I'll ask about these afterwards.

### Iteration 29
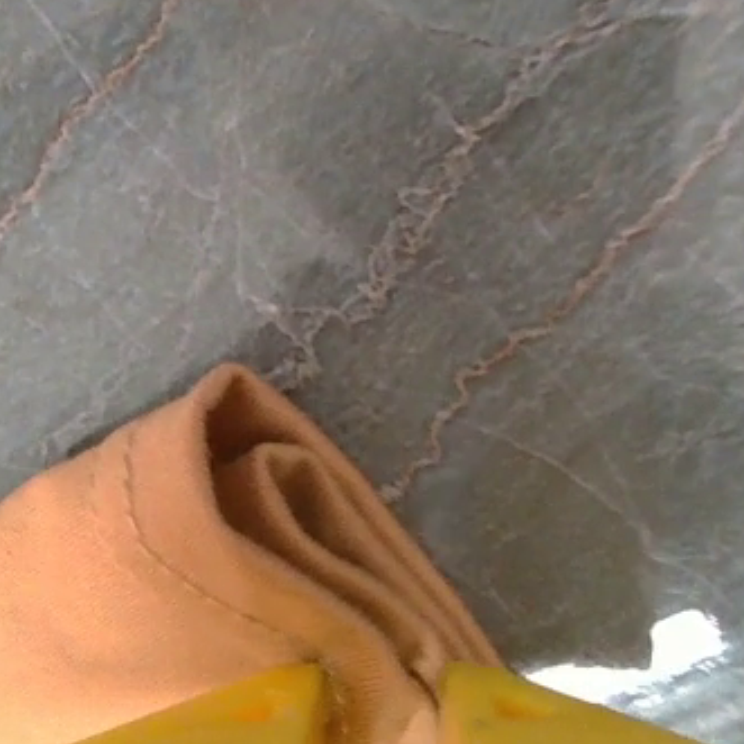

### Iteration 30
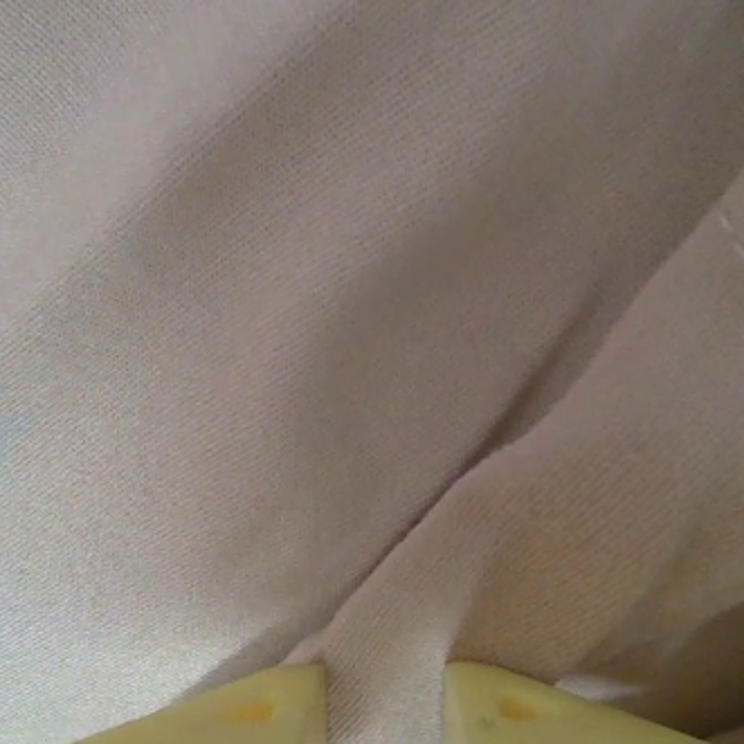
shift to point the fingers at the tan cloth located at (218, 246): Left: 2 cm / up: 5 cm.
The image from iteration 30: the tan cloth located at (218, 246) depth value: 9 cm.
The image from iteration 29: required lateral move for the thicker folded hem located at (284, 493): Left.
